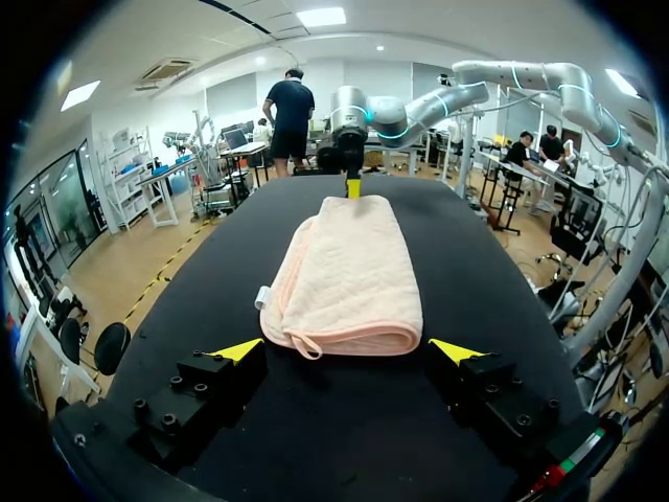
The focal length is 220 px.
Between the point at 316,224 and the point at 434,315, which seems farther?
the point at 316,224

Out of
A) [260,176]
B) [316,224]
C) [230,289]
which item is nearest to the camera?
[230,289]

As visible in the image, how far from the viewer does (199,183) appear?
353.8 cm

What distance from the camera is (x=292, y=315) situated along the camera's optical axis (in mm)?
237

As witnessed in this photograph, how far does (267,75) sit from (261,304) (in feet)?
17.39

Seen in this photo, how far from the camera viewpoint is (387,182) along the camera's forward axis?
2.281 ft

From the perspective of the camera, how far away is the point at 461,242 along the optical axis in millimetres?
407

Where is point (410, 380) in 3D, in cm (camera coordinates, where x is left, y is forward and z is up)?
(-7.0, 20.0, -12.7)

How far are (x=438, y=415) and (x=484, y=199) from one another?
119.06 inches

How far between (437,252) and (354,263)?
0.565ft

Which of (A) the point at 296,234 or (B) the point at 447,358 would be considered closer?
(B) the point at 447,358

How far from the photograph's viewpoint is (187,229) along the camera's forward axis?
2.12 metres

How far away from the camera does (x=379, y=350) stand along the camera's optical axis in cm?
22.6

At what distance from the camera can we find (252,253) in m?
0.39

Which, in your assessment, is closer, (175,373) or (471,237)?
(175,373)

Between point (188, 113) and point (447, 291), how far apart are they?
5158 mm

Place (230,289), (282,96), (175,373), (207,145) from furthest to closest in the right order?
1. (207,145)
2. (282,96)
3. (230,289)
4. (175,373)

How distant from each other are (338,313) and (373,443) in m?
0.14

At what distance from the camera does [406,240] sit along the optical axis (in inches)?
16.25

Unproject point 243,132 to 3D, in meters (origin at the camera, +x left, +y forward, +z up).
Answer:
(1.099, 1.966, 1.393)

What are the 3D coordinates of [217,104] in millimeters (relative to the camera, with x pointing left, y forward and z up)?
(2671, 3296, 3311)

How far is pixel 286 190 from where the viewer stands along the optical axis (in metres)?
0.66

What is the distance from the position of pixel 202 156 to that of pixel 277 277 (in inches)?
111.62
